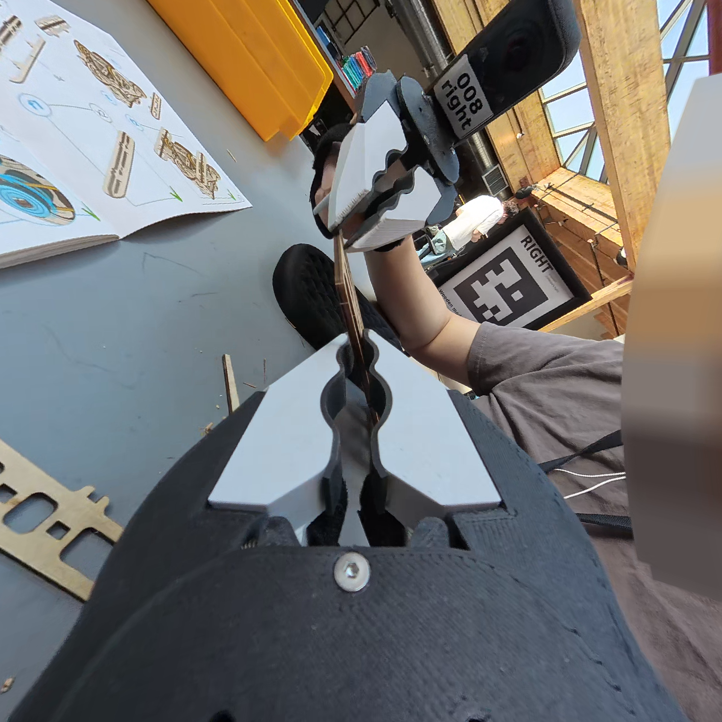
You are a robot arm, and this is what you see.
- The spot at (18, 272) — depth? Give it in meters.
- 0.107 m
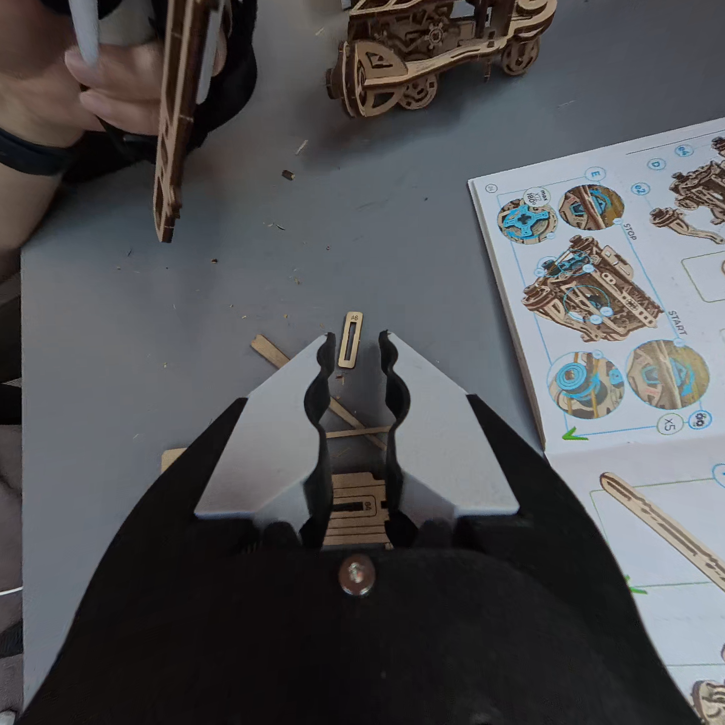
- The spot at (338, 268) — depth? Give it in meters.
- 0.179 m
